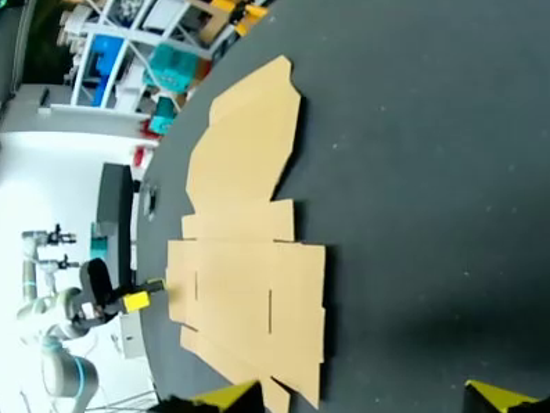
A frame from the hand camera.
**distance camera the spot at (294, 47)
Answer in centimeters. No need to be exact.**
Approximately 33 cm.

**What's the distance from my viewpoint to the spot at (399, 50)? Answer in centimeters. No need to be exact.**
It's roughly 21 cm from the lens.

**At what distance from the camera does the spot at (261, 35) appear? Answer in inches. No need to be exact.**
About 16 in.

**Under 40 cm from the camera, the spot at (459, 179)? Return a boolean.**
true

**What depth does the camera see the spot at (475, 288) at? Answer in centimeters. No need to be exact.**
The spot at (475, 288) sits about 13 cm away.

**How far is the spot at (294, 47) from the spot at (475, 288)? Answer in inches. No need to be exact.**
roughly 13 in

